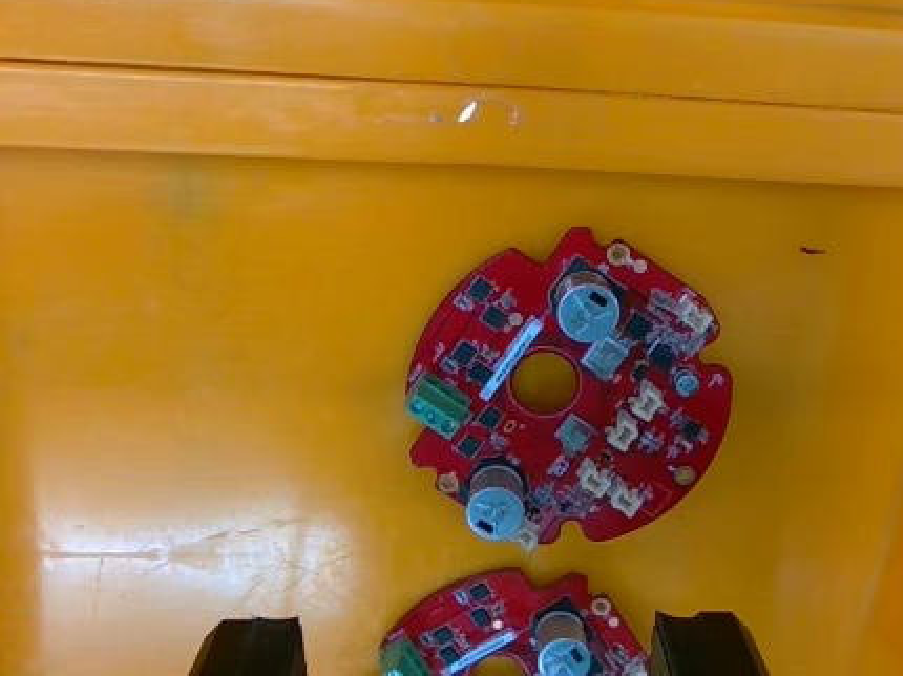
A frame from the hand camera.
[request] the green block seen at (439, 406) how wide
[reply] 17 mm
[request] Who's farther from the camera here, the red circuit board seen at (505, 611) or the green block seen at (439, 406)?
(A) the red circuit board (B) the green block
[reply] (A) the red circuit board
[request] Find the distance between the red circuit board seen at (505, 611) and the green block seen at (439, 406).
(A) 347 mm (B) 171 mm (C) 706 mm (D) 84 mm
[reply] (D) 84 mm
